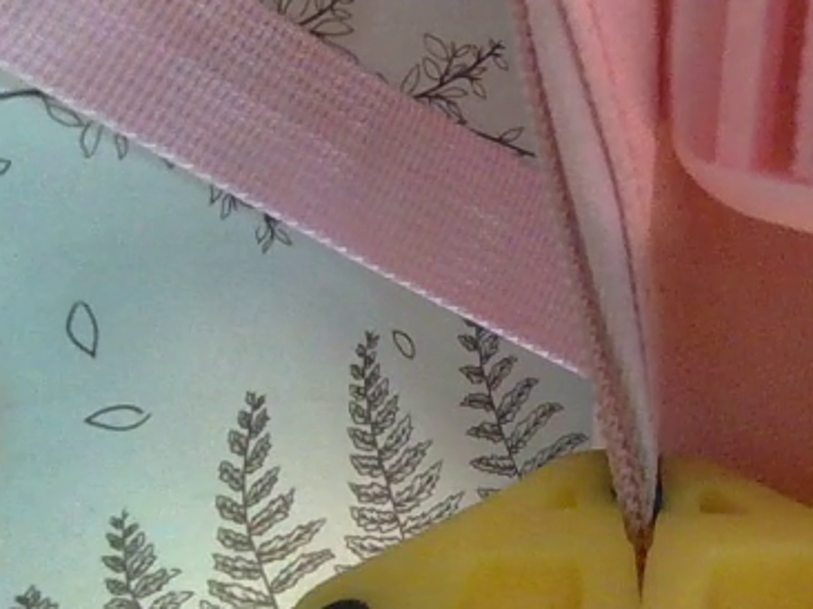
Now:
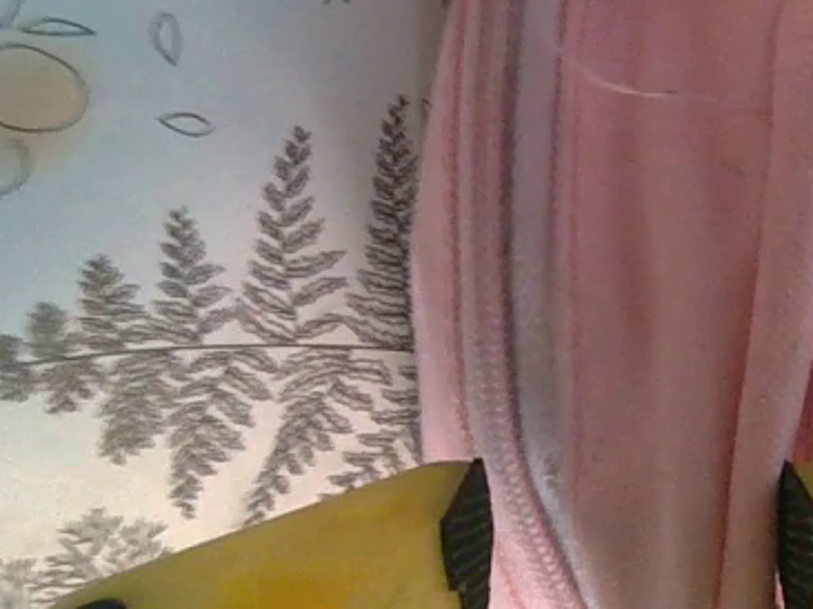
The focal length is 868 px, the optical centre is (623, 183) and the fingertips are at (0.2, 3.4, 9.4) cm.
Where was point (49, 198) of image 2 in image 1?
out of view
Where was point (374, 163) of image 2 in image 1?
[347, 412]
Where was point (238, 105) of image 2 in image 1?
[176, 384]
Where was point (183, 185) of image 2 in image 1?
[121, 487]
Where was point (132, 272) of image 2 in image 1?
[69, 598]
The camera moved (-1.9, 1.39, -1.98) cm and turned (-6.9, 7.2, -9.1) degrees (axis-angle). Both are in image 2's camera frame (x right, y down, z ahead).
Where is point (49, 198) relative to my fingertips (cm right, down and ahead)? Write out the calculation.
Match in image 1: out of view, so can't triangulate
Depth by eye ≈ 11.3 cm
Right of the camera = (x − centre x) × depth / focal length = (49 − 623) × 11.3 / 868 = -7.5 cm
Down from the camera = (y − centre y) × depth / focal length = (198 − 183) × 11.3 / 868 = 0.2 cm
Offset = (right, down, depth) − fingertips = (-7.5, 0.2, 11.3) − (0.2, 3.4, 9.4) = (-7.7, -3.2, 1.9) cm
Is that point where the fingertips would close? no
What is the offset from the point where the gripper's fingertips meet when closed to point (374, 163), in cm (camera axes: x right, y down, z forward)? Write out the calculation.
Match in image 1: (347, 412)
Lens distortion: small
Corrected for the turn = (347, 412) rotated by (6.9, -7.2, 9.1) degrees = (203, 256)
Shift in x = 203 − 374 = -171 px
Pixels from centre = 203 − 623 = -420 px
Depth = (focal length × move right − pixels from centre × move ahead) / shift = (868 × (-1.9) − (-420) × (-1.98)) / (-171) = (-1649.2 − 831.6) / (-171) = -2480.8 / (-171) = 14.5 cm
Right of the camera = (x − centre x) × depth / focal length = (374 − 623) × 14.5 / 868 = -4.2 cm
Down from the camera = (y − centre y) × depth / focal length = (163 − 183) × 14.5 / 868 = -0.3 cm
Offset = (right, down, depth) − fingertips = (-4.2, -0.3, 14.5) − (0.2, 3.4, 9.4) = (-4.4, -3.7, 5.1) cm
Is that point where the fingertips would close? no
